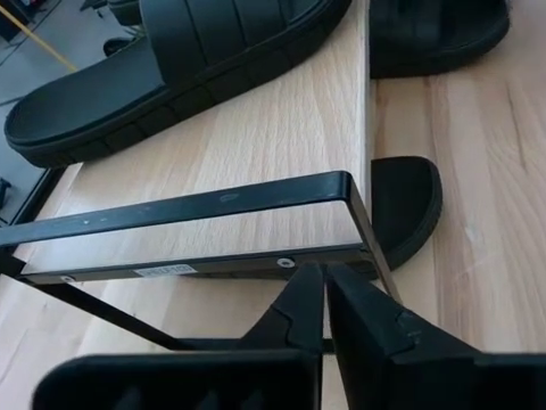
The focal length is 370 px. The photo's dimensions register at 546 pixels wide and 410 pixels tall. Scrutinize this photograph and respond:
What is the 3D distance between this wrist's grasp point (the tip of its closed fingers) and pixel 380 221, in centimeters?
18.6

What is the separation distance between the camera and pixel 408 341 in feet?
0.195

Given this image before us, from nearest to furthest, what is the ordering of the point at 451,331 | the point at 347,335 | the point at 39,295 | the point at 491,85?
the point at 347,335
the point at 451,331
the point at 491,85
the point at 39,295

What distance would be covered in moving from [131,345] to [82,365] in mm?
346

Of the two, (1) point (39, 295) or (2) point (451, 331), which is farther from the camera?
(1) point (39, 295)

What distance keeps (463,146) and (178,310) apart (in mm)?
297

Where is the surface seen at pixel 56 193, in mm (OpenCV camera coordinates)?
(-326, -18, 567)

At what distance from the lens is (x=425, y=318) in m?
0.251

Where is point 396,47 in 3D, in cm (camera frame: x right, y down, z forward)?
(12.4, -15.8, 36.4)

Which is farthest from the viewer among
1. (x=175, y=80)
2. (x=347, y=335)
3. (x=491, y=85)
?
(x=491, y=85)

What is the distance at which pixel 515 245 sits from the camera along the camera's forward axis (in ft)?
0.829

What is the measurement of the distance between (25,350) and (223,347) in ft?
0.797

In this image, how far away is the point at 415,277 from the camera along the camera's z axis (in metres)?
0.270

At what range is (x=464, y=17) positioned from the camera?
36.1cm

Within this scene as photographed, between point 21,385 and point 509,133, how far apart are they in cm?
51.4

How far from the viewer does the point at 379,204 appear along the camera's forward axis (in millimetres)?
290

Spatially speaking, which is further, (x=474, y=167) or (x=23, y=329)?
(x=23, y=329)

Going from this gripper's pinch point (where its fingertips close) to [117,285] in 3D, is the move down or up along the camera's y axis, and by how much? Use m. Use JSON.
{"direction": "down", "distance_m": 0.065}

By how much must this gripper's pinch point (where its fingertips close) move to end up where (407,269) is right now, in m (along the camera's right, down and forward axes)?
(0.088, 0.029, 0.167)

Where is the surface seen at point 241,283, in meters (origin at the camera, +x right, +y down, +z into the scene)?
(-0.028, 0.070, 0.332)

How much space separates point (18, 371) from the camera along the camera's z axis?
38.1 centimetres

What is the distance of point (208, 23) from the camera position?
17.4cm

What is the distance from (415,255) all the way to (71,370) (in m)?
0.277

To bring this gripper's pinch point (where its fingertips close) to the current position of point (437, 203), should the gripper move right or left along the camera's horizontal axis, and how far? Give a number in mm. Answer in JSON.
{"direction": "right", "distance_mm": 112}

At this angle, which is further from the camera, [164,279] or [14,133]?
[164,279]

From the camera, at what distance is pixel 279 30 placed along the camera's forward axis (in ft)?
0.581

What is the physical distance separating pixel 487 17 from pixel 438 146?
148 millimetres
